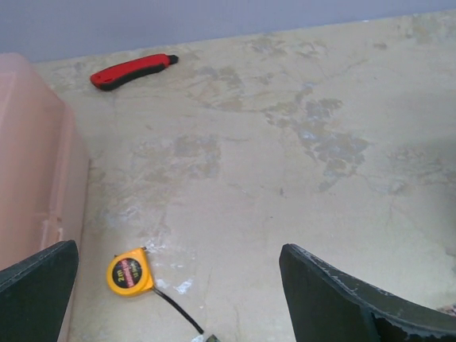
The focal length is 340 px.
**How much approach distance remains between the fingertips and the yellow tape measure seen at (129, 272)?
[A] 71 millimeters [B] 140 millimeters**
[B] 140 millimeters

**Side offset from my fingertips to the yellow tape measure seen at (129, 272)?
[A] 78 millimeters right [B] 78 millimeters left**
[B] 78 millimeters left

